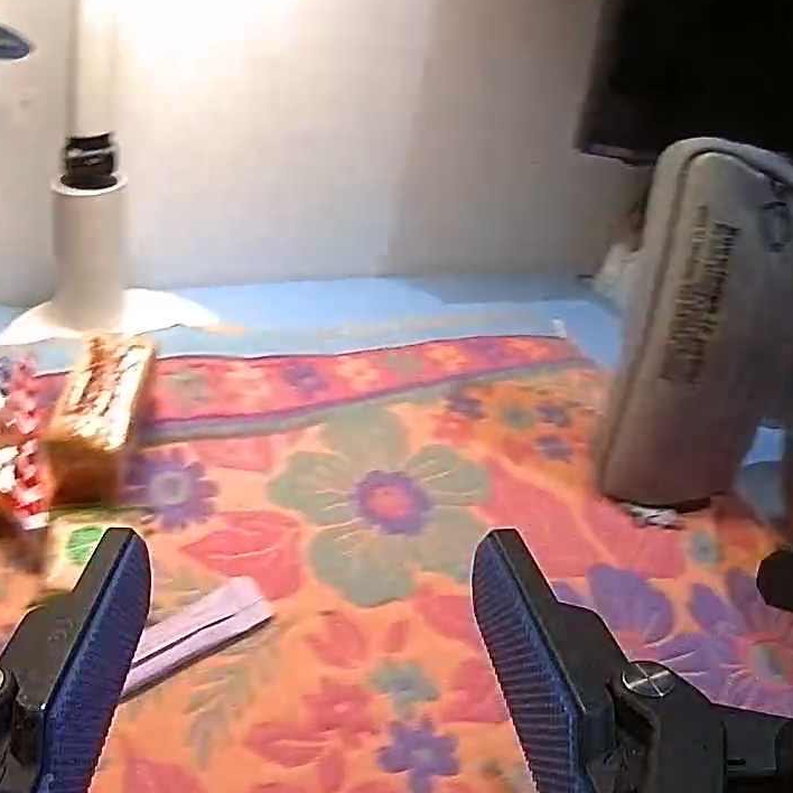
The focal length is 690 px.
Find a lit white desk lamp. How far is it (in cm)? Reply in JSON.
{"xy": [103, 133], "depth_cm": 39.0}
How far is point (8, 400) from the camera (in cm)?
31.2
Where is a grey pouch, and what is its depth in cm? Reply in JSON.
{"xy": [690, 335], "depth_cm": 31.5}
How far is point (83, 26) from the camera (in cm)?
34.4
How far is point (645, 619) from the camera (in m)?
0.295
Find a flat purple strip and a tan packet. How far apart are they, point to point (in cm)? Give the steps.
Flat purple strip: at (202, 628), depth ≈ 27.0 cm
Tan packet: at (103, 413), depth ≈ 30.4 cm
Difference in the image plane ≈ 10.0 cm
Depth difference = 30.4 − 27.0 = 3.4 cm
Distance = √(difference in the image plane² + depth difference²) = √(10.0² + 3.4²) = 10.6 cm
